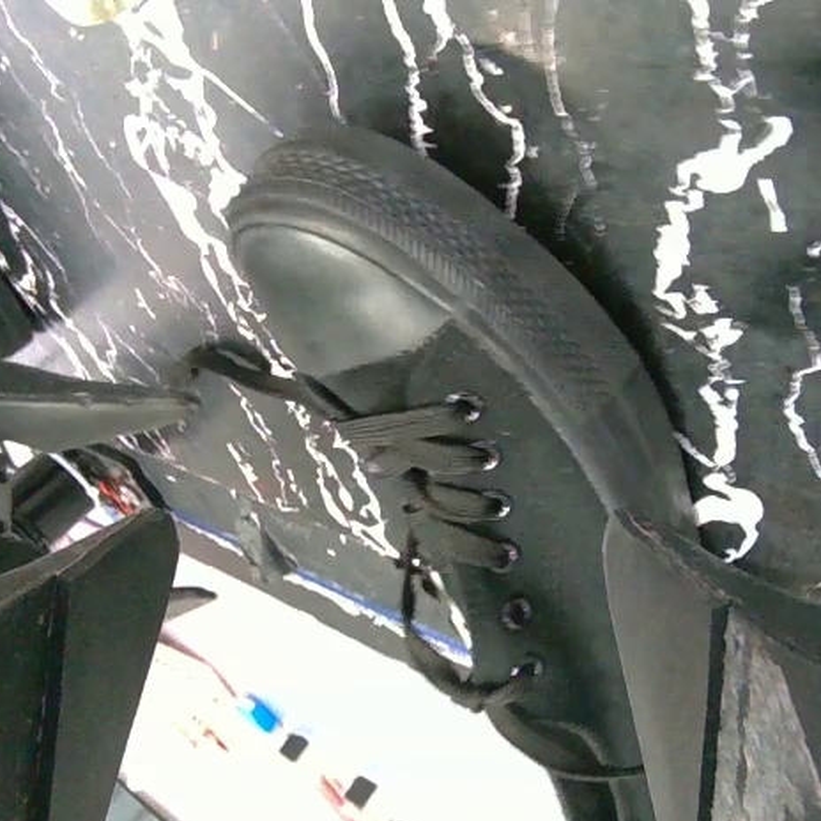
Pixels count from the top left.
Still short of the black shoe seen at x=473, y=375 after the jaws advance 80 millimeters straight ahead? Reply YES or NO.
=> NO
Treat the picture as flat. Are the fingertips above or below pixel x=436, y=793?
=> In the picture, the fingertips are above pixel x=436, y=793.
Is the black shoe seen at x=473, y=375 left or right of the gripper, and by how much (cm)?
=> 1.9 centimeters right or so.
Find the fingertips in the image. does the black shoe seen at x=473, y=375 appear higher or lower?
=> In the image, the black shoe seen at x=473, y=375 appears higher than the fingertips.
